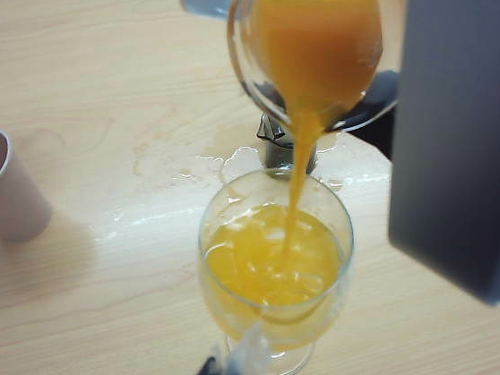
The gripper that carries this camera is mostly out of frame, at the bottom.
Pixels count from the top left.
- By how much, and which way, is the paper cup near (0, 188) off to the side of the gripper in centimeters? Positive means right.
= -19.3
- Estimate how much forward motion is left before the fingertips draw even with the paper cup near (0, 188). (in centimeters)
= 21.9
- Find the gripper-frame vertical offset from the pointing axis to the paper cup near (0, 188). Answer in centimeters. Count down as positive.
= 5.9
